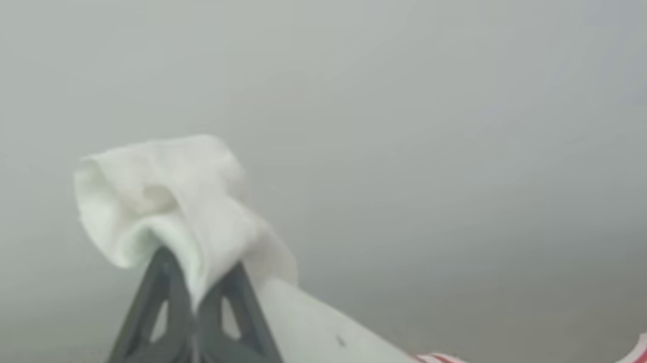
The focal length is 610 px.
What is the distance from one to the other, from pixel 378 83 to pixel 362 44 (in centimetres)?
4.0

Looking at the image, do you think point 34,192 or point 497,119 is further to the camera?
point 497,119

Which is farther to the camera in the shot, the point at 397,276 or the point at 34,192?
the point at 397,276

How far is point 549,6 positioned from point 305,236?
0.298 meters

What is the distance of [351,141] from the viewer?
1.890 feet

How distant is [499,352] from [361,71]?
0.834 feet

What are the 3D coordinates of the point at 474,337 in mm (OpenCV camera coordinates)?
(109, 115, 463)

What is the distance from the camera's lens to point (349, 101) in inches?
21.90

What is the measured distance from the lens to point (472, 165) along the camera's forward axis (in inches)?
24.86

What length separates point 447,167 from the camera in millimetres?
622

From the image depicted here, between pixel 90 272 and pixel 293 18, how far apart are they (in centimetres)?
30.2

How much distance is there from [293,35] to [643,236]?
492 mm

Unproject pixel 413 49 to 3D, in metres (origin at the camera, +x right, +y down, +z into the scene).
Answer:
(0.075, -0.113, 0.551)

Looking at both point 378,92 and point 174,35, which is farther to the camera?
point 378,92

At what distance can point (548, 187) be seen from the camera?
2.210 feet

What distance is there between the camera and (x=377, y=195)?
2.015 feet

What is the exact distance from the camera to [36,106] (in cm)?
47.4

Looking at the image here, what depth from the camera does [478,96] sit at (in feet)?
1.949

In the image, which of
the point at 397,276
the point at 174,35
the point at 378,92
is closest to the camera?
the point at 174,35

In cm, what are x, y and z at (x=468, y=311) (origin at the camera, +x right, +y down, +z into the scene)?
(11.0, 10.1, 49.1)

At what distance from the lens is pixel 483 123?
61.0cm

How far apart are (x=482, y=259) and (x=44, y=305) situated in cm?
46.7

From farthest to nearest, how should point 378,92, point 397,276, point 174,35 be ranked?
point 397,276
point 378,92
point 174,35
